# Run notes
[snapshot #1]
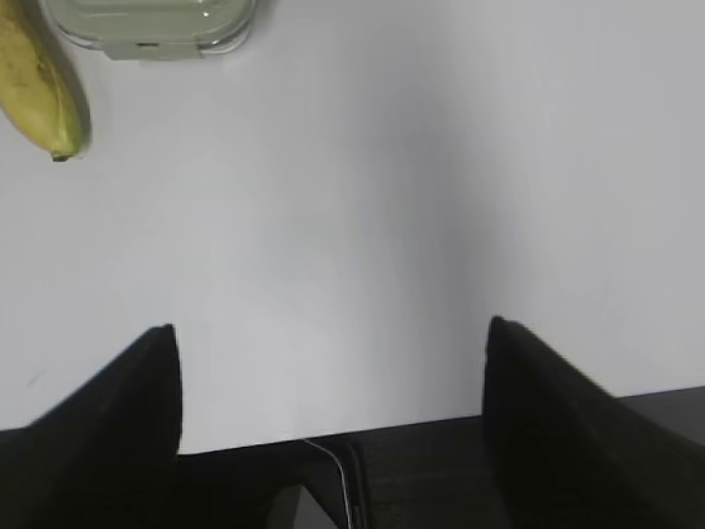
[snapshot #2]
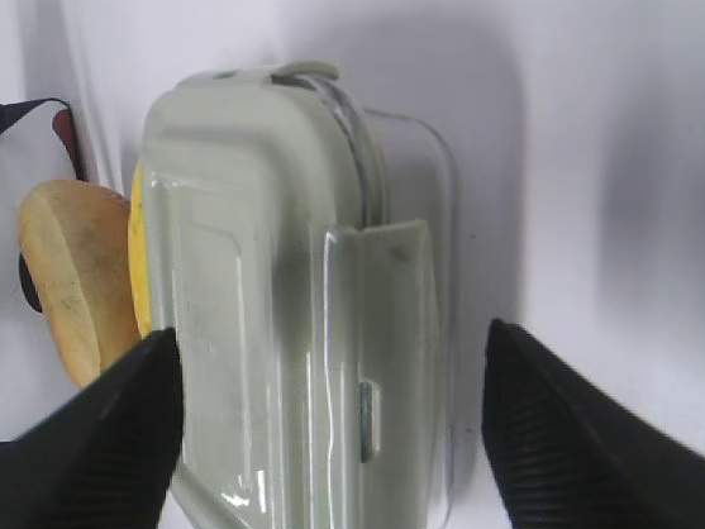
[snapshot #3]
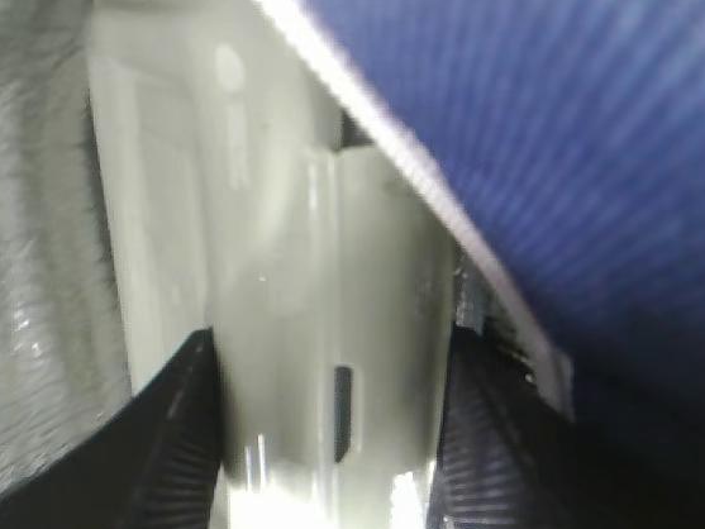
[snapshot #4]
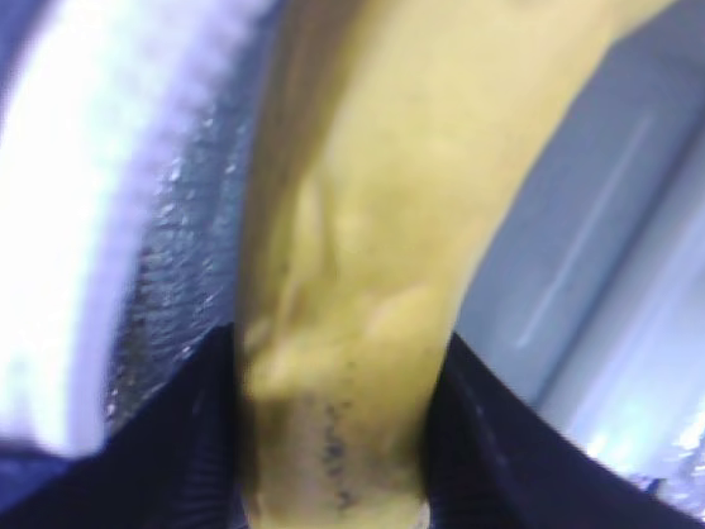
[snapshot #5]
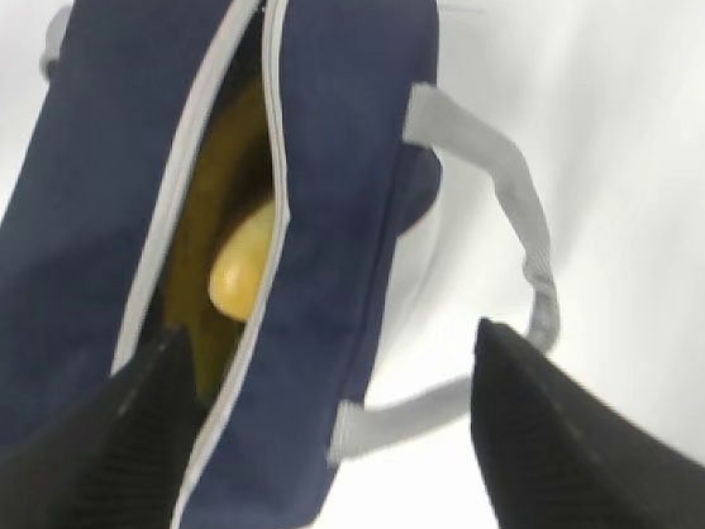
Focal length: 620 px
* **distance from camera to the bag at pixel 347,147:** 20 centimetres.
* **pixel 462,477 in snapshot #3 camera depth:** 10 centimetres.
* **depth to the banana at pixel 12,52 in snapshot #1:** 31 centimetres.
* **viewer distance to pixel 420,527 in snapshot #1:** 108 centimetres.
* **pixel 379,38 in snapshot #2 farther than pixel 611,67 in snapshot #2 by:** 5 centimetres.
